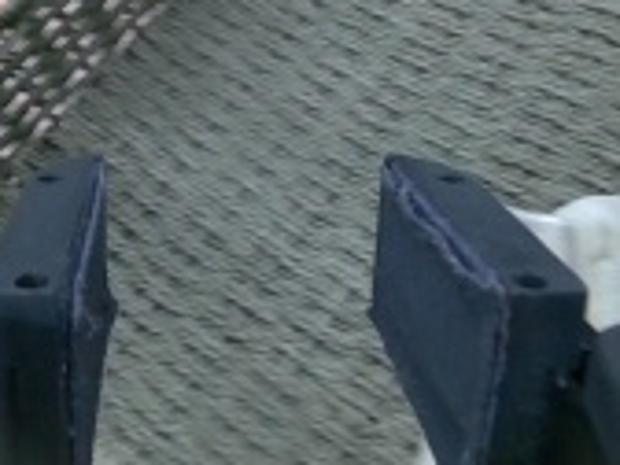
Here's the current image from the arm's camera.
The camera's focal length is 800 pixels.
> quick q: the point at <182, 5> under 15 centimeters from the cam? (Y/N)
N.
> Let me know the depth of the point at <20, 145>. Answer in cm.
I'd say 30.2 centimeters.
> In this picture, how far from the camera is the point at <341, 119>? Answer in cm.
Around 30.1 centimeters.
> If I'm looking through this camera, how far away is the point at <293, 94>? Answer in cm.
That's 30.9 centimeters.
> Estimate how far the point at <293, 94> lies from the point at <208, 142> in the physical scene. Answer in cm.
It comes to 3.8 centimeters.
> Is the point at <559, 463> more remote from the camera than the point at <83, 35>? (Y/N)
N.
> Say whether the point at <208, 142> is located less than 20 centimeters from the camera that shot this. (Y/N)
N.
